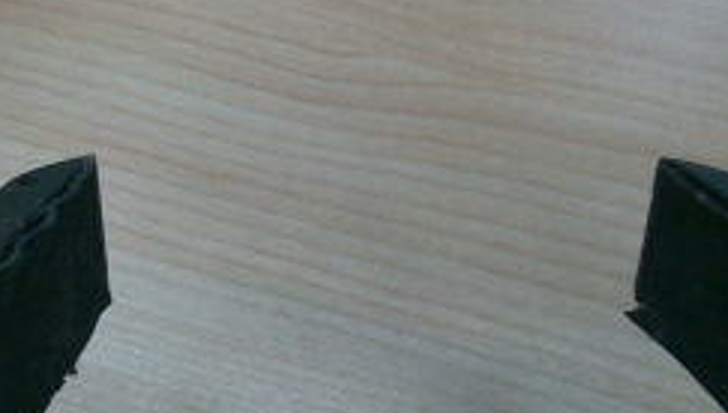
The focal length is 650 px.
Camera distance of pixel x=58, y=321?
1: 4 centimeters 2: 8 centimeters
2: 8 centimeters
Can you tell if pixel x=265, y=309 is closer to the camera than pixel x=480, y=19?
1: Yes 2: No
1: Yes
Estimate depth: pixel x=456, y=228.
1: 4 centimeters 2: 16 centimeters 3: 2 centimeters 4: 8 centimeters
2: 16 centimeters
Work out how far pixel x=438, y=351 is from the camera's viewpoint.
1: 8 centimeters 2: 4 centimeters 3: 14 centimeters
3: 14 centimeters
